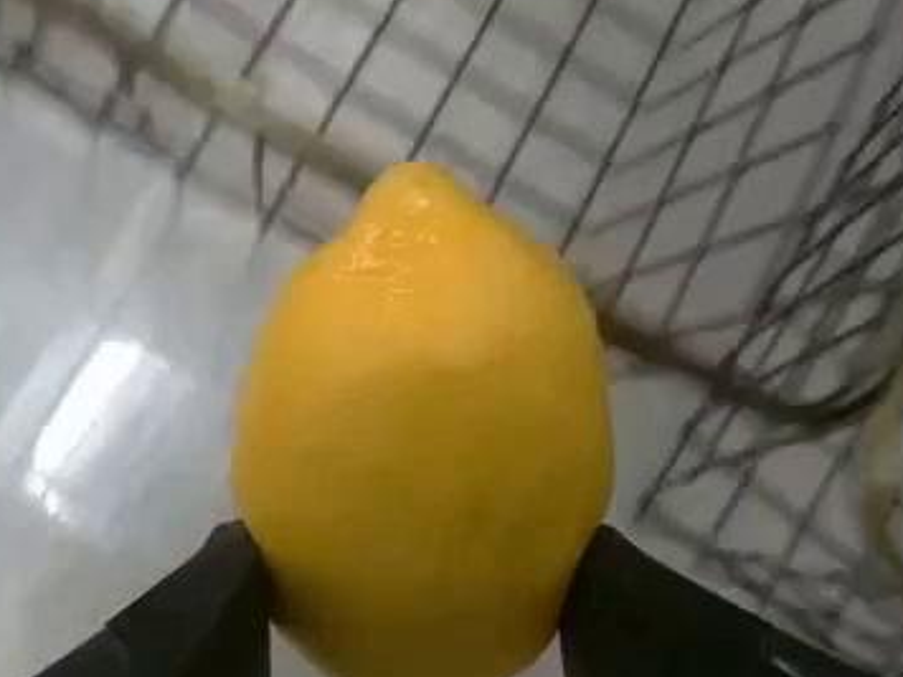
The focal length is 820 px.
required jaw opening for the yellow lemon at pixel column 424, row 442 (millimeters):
47
